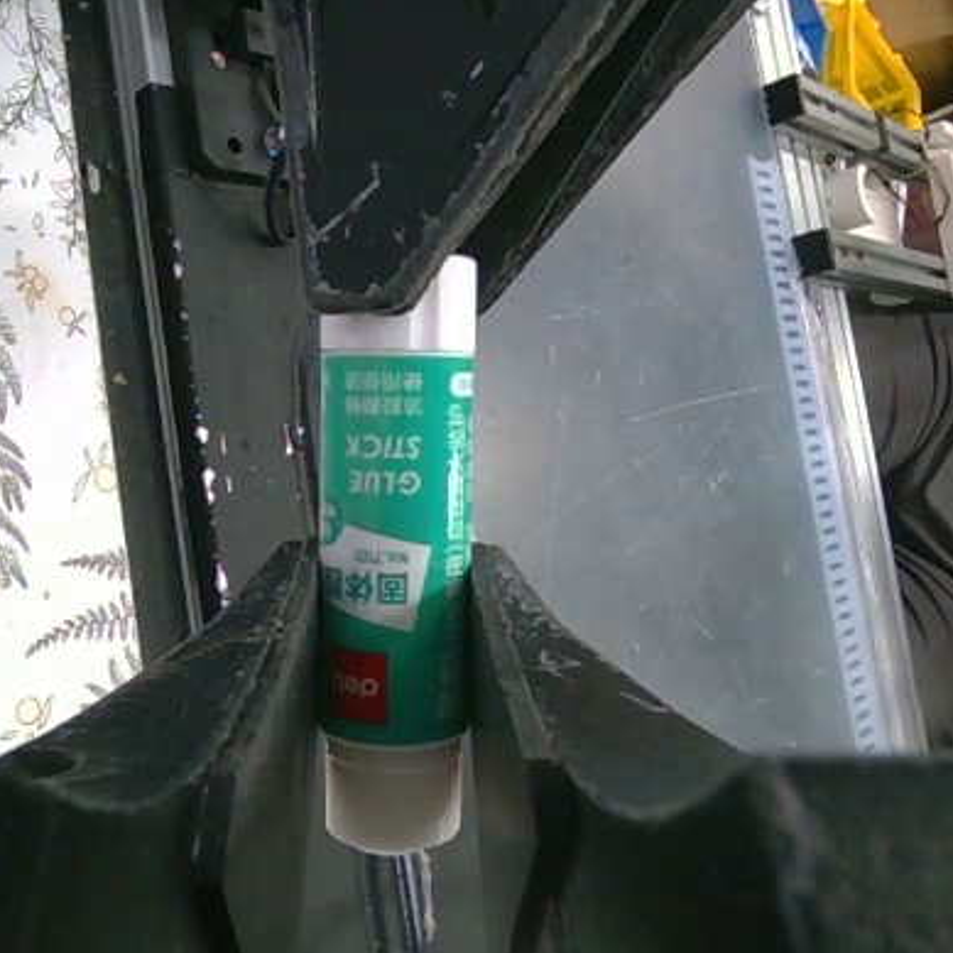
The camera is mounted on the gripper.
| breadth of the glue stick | 18 mm. |
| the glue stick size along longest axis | 67 mm. |
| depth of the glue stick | 124 mm. |
